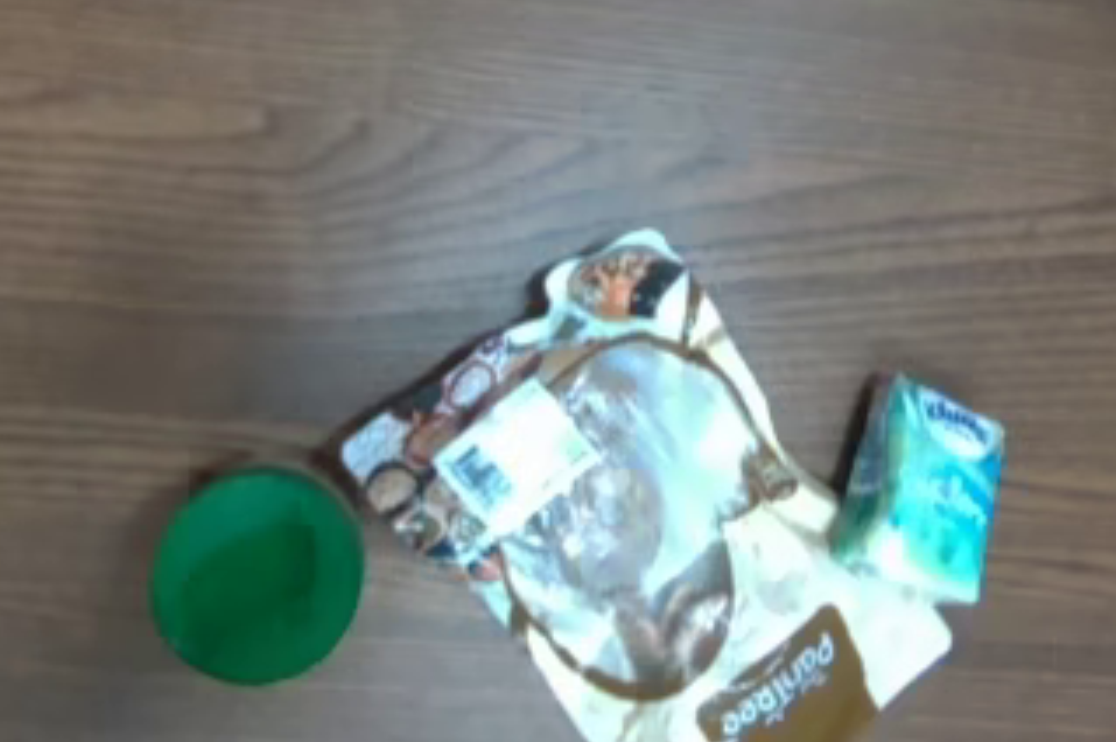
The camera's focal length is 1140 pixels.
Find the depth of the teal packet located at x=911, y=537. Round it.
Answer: 0.42 m
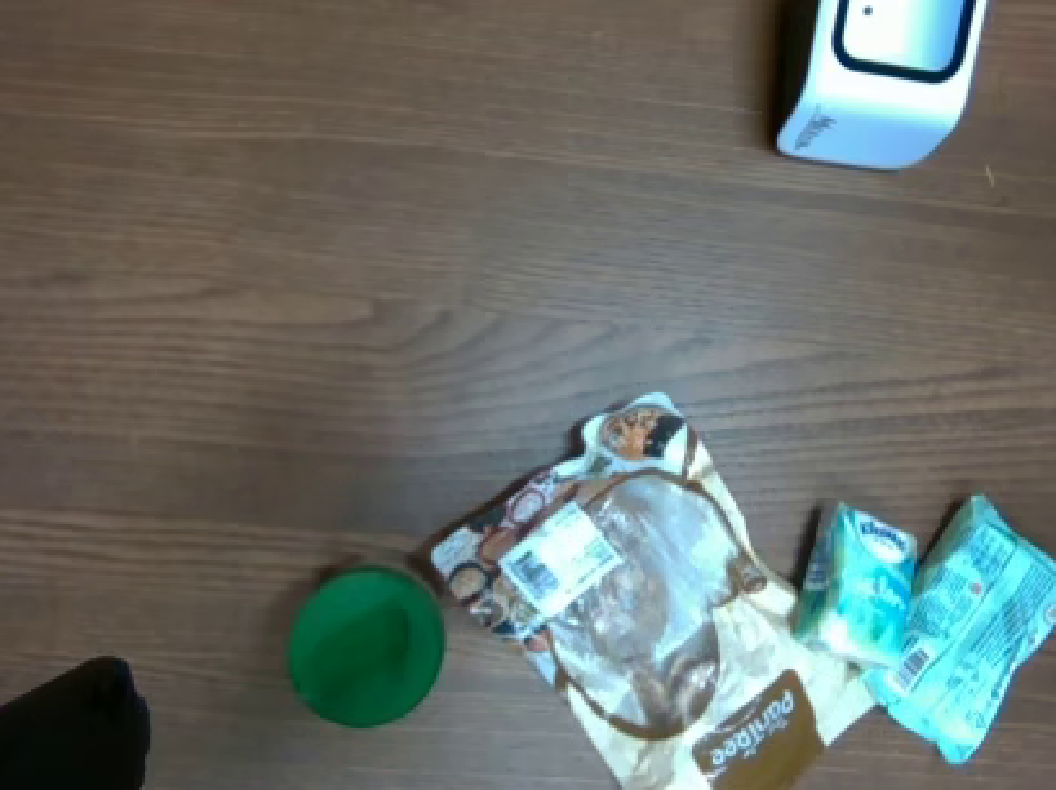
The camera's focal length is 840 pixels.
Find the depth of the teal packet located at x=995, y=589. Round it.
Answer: 0.46 m
